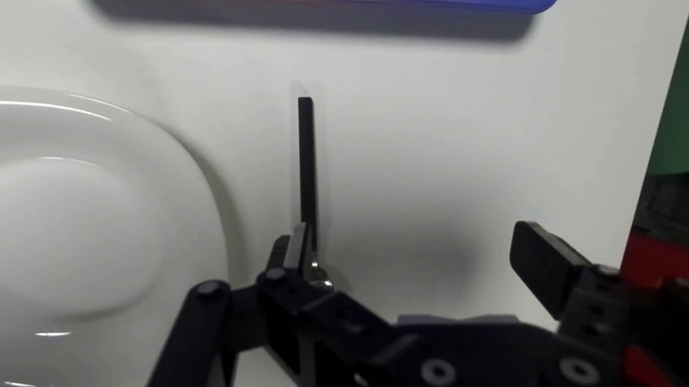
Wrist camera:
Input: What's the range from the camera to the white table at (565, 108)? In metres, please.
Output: I'd say 0.288 m.
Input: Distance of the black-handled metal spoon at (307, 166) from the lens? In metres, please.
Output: Around 0.261 m.
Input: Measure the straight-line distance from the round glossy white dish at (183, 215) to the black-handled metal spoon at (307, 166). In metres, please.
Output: I'd say 0.088 m.
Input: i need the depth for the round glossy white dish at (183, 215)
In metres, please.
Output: Maybe 0.242 m.
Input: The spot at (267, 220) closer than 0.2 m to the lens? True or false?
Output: false
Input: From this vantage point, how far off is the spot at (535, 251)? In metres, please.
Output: It's roughly 0.144 m from the lens.
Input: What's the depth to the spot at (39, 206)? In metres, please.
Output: That's 0.238 m.
